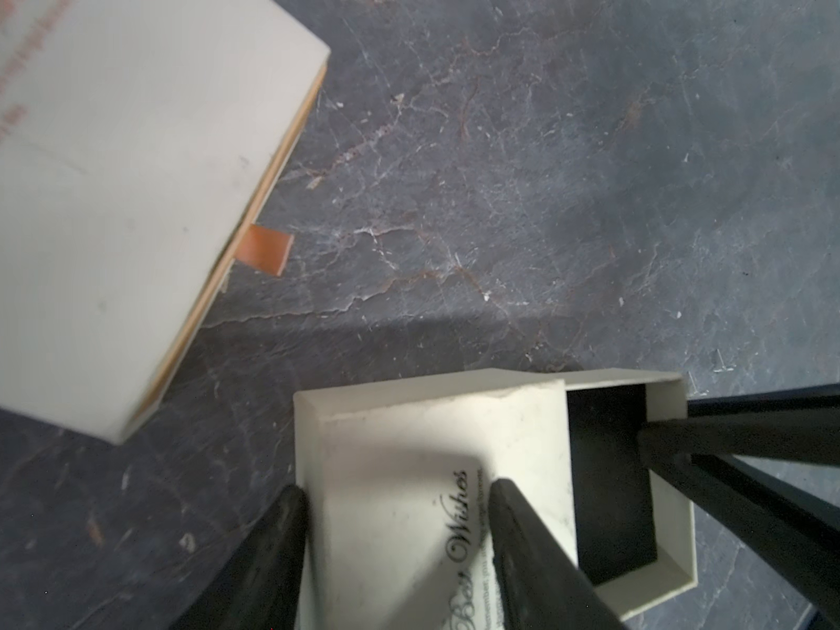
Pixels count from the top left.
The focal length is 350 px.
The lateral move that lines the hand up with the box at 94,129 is 6 centimetres to the left.
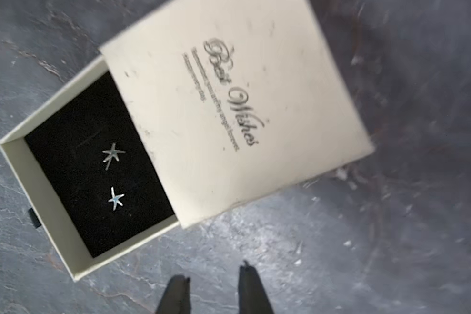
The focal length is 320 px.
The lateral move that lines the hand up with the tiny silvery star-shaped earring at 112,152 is 5 centimetres to the left.
